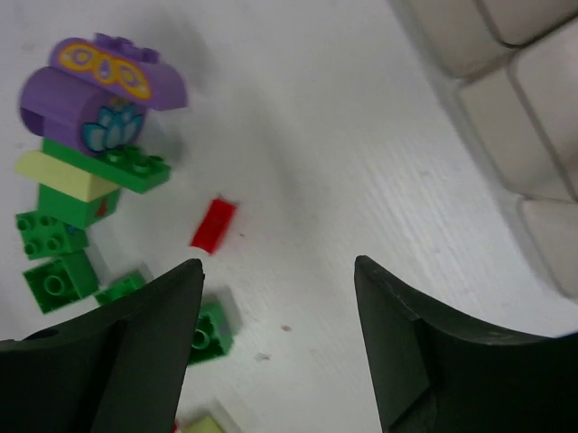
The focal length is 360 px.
So how long's the tiny red lego @ (209, 234) in millimetres? No need to be exact.

33 mm

how wide would u say the tiny red lego @ (209, 234) is
In millimetres, please. No need to be exact.

16 mm

What is the distance between the camera and the small green brick @ (213, 337) in millimetres? No need to be exact.

235 mm

